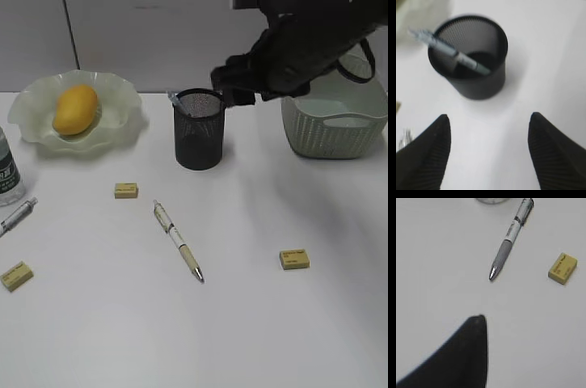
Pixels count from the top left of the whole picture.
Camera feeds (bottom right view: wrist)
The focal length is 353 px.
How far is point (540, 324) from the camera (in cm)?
37.0
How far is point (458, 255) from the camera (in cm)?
42.1
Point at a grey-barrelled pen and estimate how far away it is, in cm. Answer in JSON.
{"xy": [510, 235], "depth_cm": 43.0}
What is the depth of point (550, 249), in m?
0.430
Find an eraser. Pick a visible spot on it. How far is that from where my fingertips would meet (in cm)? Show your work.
Where the fingertips would meet: at (540, 338), depth ~ 12.0 cm
Eraser: at (563, 268), depth ~ 40.1 cm
Forward = object depth - fingertip depth = 40.1 - 12.0 = 28.1 cm
Right of the fingertips ~ 3.1 cm
Down from the fingertips ~ -0.6 cm
Distance = sqrt(forward**2 + right**2 + down**2) = sqrt(28.1**2 + 3.1**2 + (-0.6)**2) = 28.3 cm
